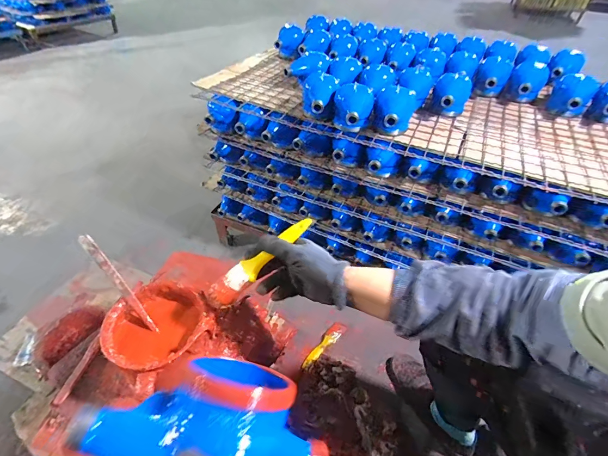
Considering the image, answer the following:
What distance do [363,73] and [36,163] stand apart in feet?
5.864

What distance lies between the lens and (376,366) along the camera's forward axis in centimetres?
90.1

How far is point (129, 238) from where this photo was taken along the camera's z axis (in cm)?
134.1

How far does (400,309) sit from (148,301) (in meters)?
0.405

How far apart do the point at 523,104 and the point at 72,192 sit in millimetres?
2076

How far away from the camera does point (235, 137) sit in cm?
91.0

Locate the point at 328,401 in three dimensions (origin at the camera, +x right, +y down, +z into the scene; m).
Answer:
(0.054, 0.383, 0.726)

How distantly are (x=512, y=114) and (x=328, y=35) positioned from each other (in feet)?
2.053

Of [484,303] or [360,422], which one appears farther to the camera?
[360,422]

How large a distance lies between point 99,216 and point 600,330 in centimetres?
160.2

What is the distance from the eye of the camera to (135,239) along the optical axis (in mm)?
1337

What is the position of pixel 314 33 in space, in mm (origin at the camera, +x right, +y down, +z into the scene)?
(34, -645, 1089)

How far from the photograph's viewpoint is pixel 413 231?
2.683 ft

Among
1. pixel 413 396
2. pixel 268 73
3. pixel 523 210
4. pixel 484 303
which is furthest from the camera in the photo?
pixel 268 73

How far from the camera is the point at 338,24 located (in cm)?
124.1

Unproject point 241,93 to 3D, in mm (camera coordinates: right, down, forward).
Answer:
(-167, -363, 885)

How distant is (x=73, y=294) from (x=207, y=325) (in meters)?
0.879

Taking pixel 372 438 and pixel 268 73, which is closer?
pixel 372 438

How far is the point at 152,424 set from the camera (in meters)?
0.205

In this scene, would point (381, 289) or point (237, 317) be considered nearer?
point (381, 289)

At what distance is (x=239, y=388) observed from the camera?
7.69 inches

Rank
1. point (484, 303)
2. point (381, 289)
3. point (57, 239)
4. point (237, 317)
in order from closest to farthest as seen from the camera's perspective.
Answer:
point (484, 303), point (381, 289), point (237, 317), point (57, 239)

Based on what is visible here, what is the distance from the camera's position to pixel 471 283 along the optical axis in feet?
1.270
